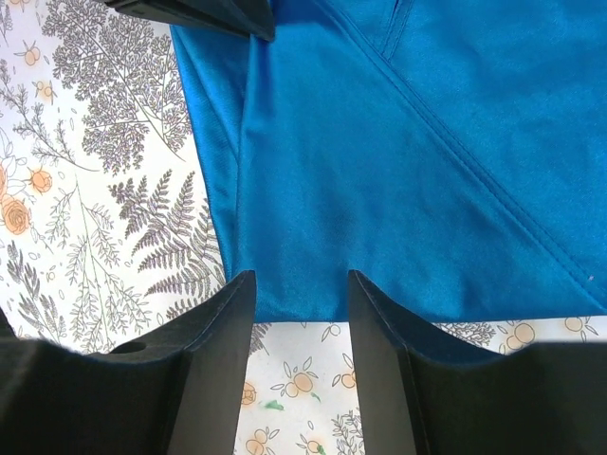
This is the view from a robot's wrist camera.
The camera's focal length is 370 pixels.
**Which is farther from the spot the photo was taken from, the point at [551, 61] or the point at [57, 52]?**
the point at [57, 52]

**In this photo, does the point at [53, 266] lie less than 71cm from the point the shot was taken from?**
yes

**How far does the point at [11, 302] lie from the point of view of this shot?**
around 30.1cm

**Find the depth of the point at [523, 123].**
around 19.3cm

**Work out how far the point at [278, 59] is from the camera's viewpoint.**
around 22.1cm

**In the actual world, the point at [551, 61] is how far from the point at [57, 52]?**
around 32.3cm

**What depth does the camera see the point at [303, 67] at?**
around 22.0cm

